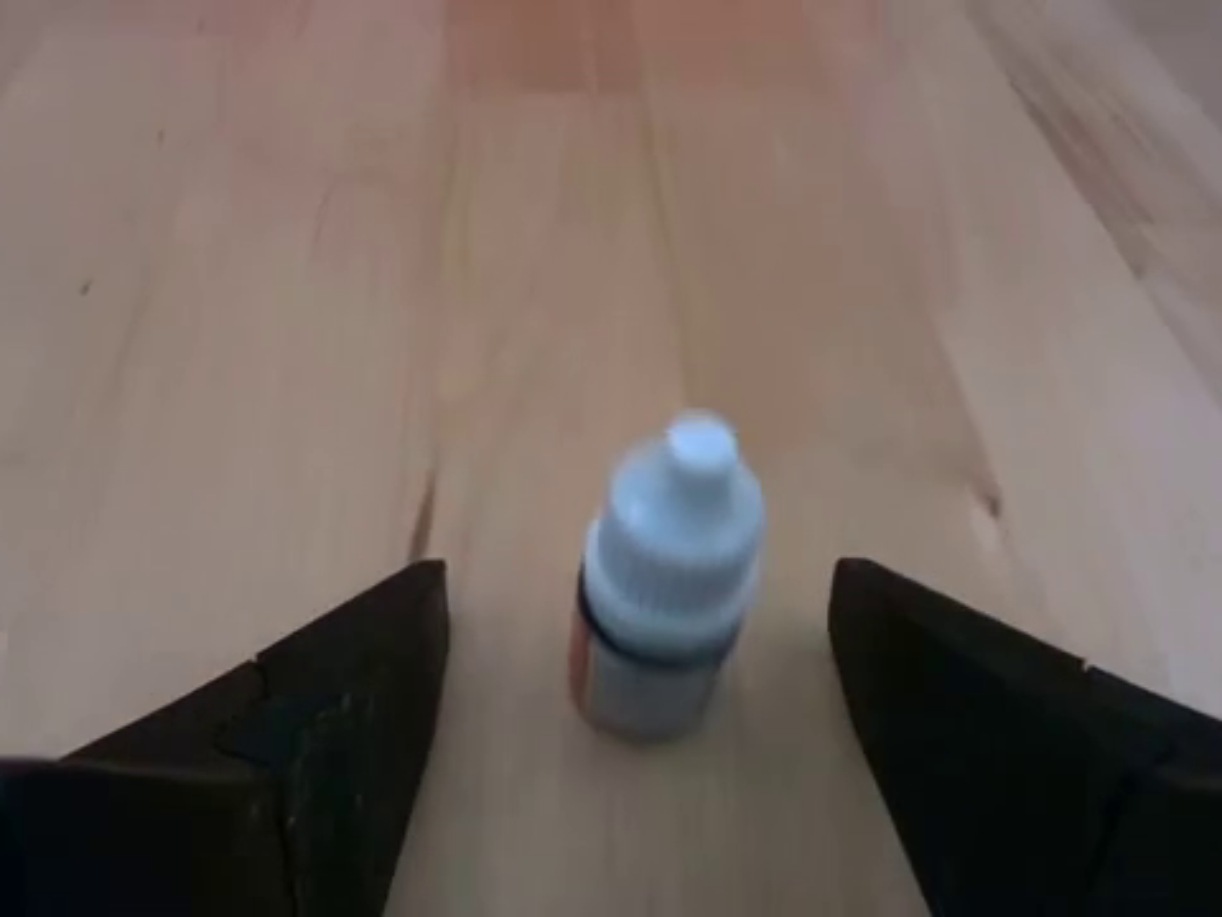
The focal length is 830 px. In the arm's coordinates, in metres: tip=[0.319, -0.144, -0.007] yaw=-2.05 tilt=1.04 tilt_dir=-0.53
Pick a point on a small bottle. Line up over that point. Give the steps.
Small bottle: pixel (673, 536)
Going straight down, the gripper lands at: (637, 623)
Error right in the image ≈ -0.003 m
Error up in the image ≈ -0.013 m, after correcting for the viewing angle (in raw pixels, the point is above the landing spot)
Image right, in the arm's axes = (cos(yaw), sin(yaw)) = (cos(-2.05), sin(-2.05)) = (-0.461, -0.887)
Image up, in the arm's axes = (-sin(yaw), cos(yaw)) = (0.887, -0.461)
Move = error right × image right + error up × image up = -0.003 × (-0.461, -0.887) + (-0.013) × (0.887, -0.461) = (-0.010, 0.009) m
New position = tip + move = (0.319, -0.144) + (-0.010, 0.009) = (0.309, -0.135) m
Distance to move = √((-0.010)² + 0.009²) = 0.013 m
Lined up before the move (within 0.02 m)? 0.013 < 0.02, so yes
